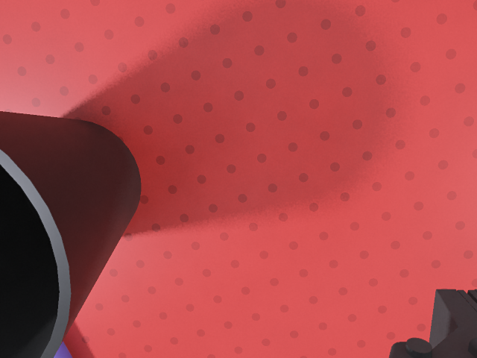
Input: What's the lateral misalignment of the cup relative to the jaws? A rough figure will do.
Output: The lateral move that lines the hand up with the cup is 4in to the left.
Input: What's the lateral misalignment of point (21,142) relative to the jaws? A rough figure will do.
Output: The lateral move that lines the hand up with point (21,142) is 5in to the left.
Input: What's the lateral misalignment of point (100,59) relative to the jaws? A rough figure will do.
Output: The lateral move that lines the hand up with point (100,59) is 5in to the left.
